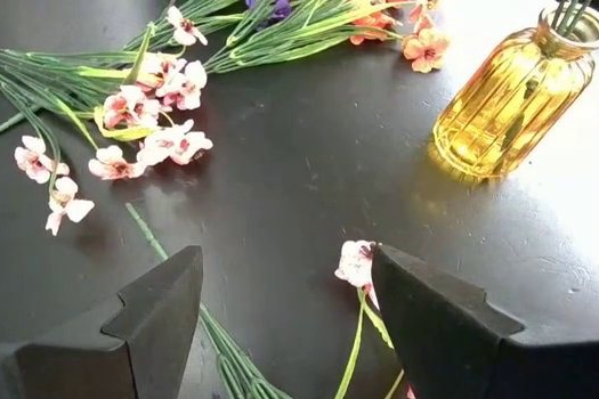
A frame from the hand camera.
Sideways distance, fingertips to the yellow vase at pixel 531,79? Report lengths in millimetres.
right: 139 millimetres
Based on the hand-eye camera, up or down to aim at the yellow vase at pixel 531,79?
up
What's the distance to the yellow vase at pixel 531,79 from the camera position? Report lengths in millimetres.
203 millimetres
